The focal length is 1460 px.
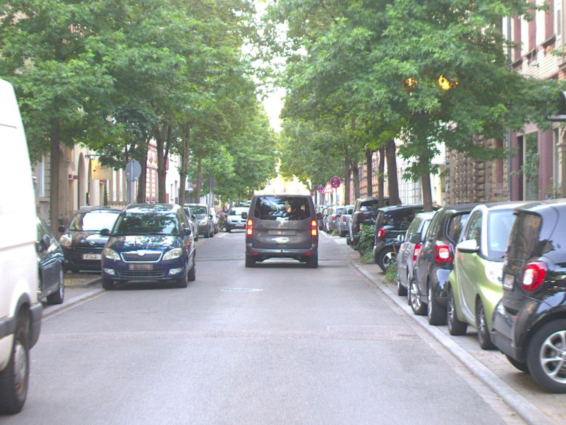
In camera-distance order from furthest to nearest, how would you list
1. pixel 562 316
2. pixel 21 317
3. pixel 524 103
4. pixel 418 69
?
pixel 524 103, pixel 418 69, pixel 562 316, pixel 21 317

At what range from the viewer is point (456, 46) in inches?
1059

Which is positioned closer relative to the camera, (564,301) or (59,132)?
(564,301)

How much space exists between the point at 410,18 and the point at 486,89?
2044 millimetres

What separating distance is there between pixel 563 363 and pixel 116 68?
58.0 ft

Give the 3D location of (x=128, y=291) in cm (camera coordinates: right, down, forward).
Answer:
(-288, 147, 2740)

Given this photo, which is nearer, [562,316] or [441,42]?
[562,316]

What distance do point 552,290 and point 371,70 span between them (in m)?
16.6

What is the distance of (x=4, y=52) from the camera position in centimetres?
2987

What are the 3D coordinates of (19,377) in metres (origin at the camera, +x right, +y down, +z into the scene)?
(-1.85, 1.15, 10.29)

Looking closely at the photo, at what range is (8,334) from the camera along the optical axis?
9754mm

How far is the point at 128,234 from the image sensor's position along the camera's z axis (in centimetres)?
2827

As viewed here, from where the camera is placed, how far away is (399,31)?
27.1 metres

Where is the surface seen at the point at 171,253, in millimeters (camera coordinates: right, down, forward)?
(-2093, 768, 27489)

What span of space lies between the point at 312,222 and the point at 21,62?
32.9 ft

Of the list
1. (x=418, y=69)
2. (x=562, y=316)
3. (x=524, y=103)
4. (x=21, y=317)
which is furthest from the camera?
(x=524, y=103)

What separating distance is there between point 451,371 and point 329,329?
457cm

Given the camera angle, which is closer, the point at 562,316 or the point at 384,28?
the point at 562,316

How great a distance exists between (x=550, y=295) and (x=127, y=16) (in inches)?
726

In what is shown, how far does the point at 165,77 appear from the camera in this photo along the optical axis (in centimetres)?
2804

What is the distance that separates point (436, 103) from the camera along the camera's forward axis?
26.5 metres

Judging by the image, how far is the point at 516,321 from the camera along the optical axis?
1209 centimetres

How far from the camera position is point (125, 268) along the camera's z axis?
27.4m
